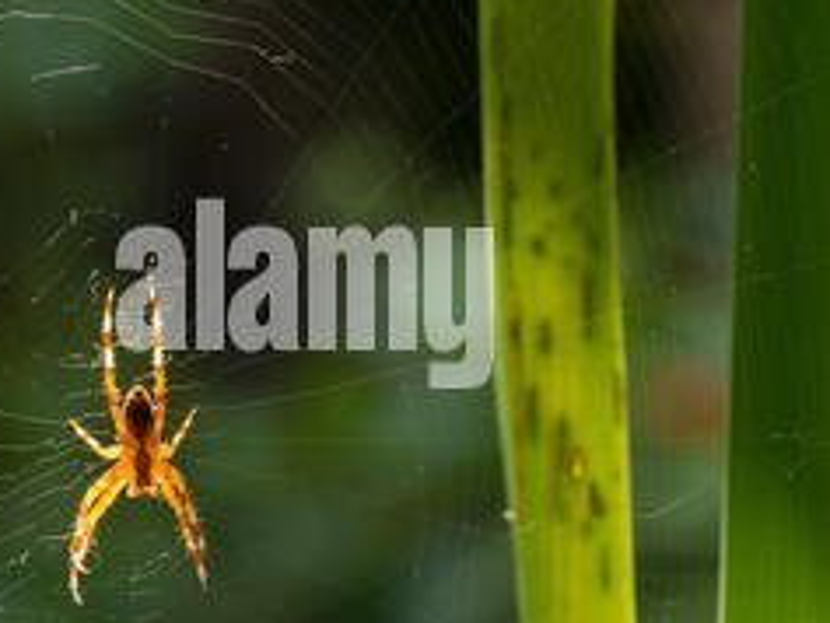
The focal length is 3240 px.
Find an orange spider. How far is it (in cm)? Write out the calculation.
Pixel: (134, 456)
Edge pixels: (78, 603), (152, 288)
Span in pixels = √((152 − 78)² + (603 − 288)²) = 324 px
Real span ≈ 3.0 cm
Distance = focal length × real span ÷ span in pixels = 3240 × 3.0 ÷ 324 = 30.0 cm
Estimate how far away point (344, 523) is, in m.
0.302
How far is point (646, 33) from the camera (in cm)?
28.8
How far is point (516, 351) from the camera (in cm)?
16.5
